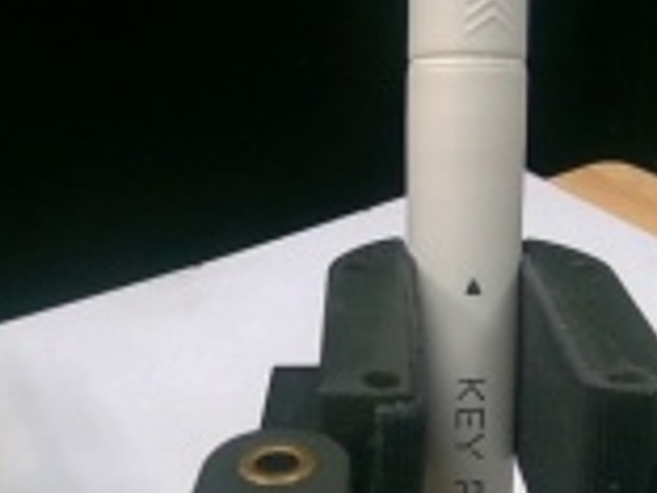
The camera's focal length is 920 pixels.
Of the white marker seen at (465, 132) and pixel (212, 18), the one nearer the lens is the white marker seen at (465, 132).
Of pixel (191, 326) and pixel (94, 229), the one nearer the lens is pixel (191, 326).
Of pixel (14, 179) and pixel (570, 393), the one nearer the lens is pixel (570, 393).
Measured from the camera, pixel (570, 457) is 7 cm away.
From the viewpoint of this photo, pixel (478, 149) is 8 cm away.
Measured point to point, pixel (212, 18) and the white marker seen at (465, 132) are 84 cm apart.
